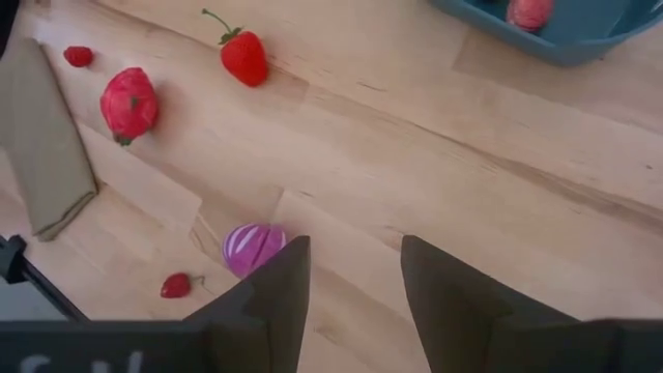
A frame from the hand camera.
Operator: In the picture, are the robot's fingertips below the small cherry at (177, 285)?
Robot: No.
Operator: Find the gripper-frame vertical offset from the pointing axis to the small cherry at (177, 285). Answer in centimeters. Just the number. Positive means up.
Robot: -14.0
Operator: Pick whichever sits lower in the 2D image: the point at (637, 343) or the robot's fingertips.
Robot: The point at (637, 343).
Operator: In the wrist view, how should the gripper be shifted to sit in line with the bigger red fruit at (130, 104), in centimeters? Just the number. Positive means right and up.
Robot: (-19.9, +2.0)
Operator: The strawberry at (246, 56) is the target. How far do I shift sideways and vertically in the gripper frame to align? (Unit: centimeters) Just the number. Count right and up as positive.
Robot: (-8.0, +6.1)
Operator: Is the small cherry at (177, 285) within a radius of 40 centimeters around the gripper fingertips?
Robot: Yes.
